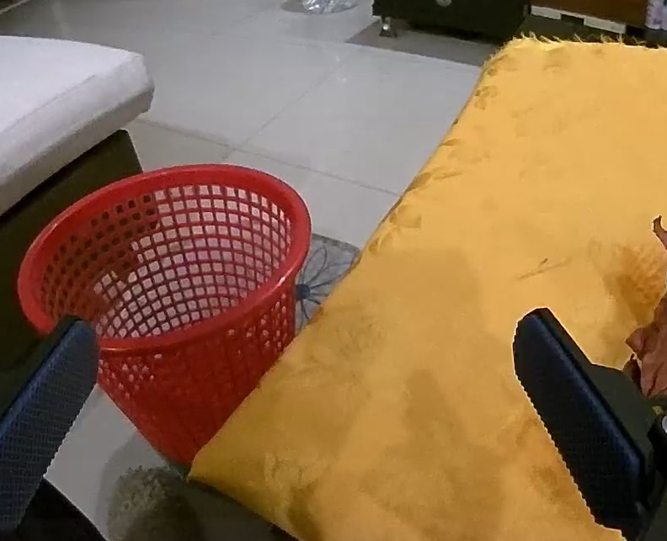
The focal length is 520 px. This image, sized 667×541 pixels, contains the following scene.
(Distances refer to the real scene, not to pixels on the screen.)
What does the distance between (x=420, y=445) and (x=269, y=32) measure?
1.760 meters

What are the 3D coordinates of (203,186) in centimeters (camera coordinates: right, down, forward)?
(-10.9, -6.9, 42.0)

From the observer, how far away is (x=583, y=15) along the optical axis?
123.6cm

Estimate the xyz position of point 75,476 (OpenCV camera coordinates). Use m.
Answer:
(-0.345, 0.301, 0.617)

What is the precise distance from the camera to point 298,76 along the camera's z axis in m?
1.429

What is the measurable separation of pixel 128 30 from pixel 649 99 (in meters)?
2.105

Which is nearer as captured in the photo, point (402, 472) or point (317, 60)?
point (402, 472)

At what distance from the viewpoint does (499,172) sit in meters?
0.392

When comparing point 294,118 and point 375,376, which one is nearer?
point 375,376

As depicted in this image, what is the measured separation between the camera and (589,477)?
8.1 cm

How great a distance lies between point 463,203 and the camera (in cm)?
37.0

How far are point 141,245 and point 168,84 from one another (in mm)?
1235

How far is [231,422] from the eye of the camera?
0.262m

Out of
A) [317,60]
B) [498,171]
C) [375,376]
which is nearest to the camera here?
[375,376]

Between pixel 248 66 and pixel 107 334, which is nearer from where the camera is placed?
pixel 107 334

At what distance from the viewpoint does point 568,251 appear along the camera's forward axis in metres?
0.327

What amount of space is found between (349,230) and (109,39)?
1628mm

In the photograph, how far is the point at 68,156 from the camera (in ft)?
1.837

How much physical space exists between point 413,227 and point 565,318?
123 mm

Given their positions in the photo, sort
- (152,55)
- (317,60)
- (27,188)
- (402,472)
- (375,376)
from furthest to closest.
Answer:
(152,55) > (317,60) > (27,188) > (375,376) > (402,472)

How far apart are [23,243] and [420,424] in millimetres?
531

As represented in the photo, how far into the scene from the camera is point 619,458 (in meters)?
0.071

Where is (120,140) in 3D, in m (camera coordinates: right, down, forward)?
(-0.288, -0.168, 0.643)
